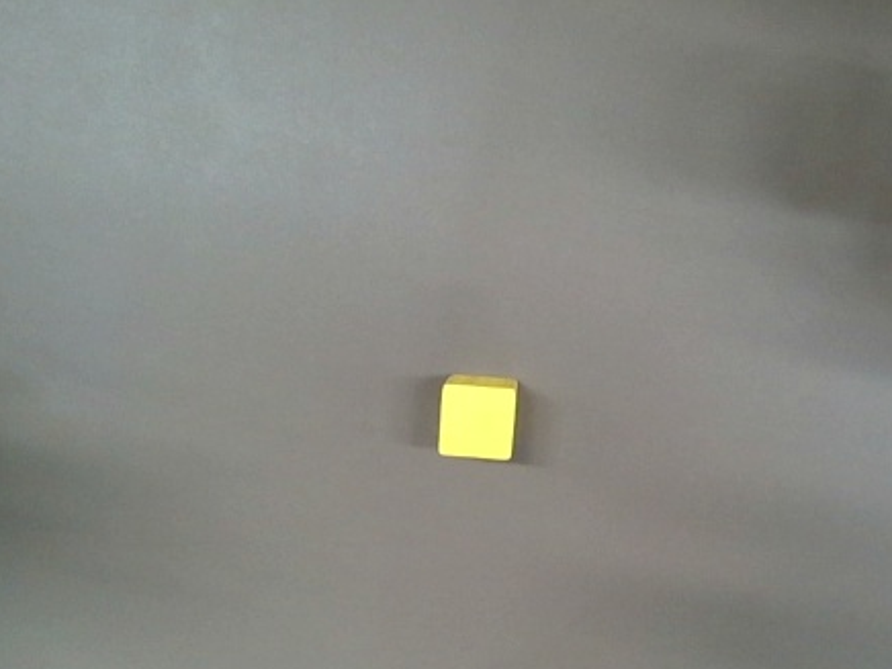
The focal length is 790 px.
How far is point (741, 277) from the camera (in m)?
0.556
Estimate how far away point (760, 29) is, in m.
0.524
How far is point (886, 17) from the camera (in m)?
0.520
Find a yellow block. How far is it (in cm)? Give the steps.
Position in the image: (477, 406)
Opposite edges: (475, 456), (481, 377)
Span in the image = sqrt((481 - 475)^2 + (456 - 377)^2) = 79 px
True span ≈ 5.4 cm
Depth = focal length * true span / span in the image = 790 * 5.4 / 79 = 54.0 cm
